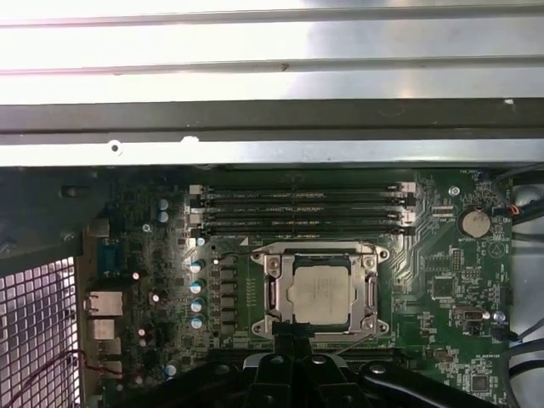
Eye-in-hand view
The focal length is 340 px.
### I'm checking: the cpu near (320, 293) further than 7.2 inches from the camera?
yes

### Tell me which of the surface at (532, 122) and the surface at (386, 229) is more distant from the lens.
the surface at (386, 229)

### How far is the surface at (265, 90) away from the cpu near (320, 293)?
6.6 inches

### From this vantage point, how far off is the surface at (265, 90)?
10.8 inches

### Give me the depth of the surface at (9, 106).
4.0 inches

